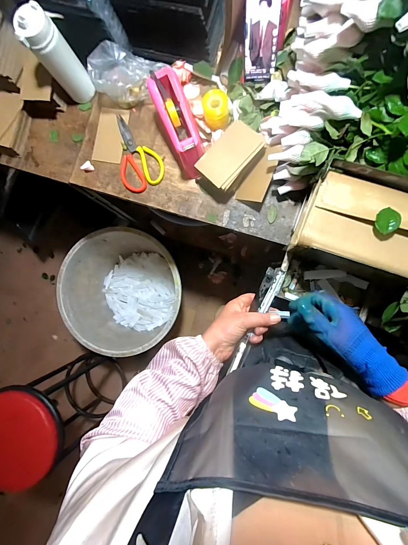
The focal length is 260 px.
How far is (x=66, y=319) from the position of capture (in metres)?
1.137

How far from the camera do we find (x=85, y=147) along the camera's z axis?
0.709 metres

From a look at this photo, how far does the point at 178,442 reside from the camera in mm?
270

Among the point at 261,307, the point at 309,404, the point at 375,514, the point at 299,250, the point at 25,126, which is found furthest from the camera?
the point at 25,126

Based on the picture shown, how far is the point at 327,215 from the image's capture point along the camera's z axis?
46.4 centimetres

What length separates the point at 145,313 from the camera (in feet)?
4.485

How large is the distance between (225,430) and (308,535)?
0.095 metres

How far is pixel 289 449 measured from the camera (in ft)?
0.747

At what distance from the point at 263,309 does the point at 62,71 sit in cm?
70.2

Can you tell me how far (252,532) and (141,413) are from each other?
234 millimetres

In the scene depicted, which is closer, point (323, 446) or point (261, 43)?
point (323, 446)

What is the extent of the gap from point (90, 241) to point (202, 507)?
1148 mm

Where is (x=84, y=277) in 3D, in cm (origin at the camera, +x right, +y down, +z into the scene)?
(-56.9, 2.8, 125.7)

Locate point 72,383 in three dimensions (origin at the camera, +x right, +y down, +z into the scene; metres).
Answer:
(-0.750, 0.639, 1.482)

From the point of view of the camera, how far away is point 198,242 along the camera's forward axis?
1.181 metres

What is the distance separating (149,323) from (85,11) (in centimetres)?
113.0

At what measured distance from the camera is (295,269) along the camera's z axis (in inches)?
24.39

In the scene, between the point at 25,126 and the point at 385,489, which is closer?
the point at 385,489

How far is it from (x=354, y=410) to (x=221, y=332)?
0.201 m

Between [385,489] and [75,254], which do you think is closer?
[385,489]

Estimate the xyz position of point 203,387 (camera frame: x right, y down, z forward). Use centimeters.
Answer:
(-0.1, 17.6, 39.4)

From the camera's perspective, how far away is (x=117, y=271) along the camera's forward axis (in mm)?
1414

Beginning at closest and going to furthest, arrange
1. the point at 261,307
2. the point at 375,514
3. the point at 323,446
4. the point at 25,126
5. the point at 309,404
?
the point at 375,514, the point at 323,446, the point at 309,404, the point at 261,307, the point at 25,126
